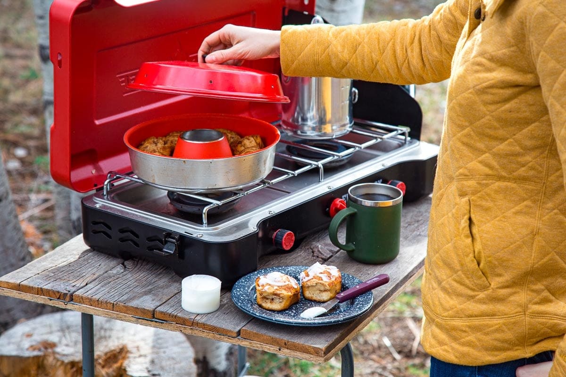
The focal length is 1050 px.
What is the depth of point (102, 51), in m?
1.711
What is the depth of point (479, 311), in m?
1.425
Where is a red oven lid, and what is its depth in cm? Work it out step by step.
Location: (209, 81)
Edge pixels: (136, 75), (282, 88)
Apparent span = sqrt((282 - 136)**2 + (88 - 75)**2) = 147 px
True span ~ 22.4 cm
Distance from the camera = focal length * true span / apparent span = 1050 * 22.4 / 147 = 160.0 cm
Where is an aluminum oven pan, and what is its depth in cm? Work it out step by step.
Location: (202, 168)
Edge pixels: (129, 155), (274, 154)
Apparent span = sqrt((274 - 129)**2 + (155 - 154)**2) = 145 px
True span ~ 22.5 cm
Distance from the camera = focal length * true span / apparent span = 1050 * 22.5 / 145 = 162.9 cm
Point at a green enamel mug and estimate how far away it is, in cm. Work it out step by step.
Location: (370, 223)
Edge pixels: (362, 262), (378, 183)
Apparent span = sqrt((378 - 362)**2 + (262 - 183)**2) = 81 px
True span ~ 13.3 cm
Distance from the camera = focal length * true span / apparent span = 1050 * 13.3 / 81 = 172.4 cm
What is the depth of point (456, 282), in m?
1.435
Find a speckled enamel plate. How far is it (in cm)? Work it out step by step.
Location: (303, 304)
Edge pixels: (232, 295), (369, 307)
Apparent span = sqrt((369 - 232)**2 + (307 - 295)**2) = 138 px
True span ~ 20.3 cm
Distance from the camera = focal length * true span / apparent span = 1050 * 20.3 / 138 = 154.5 cm
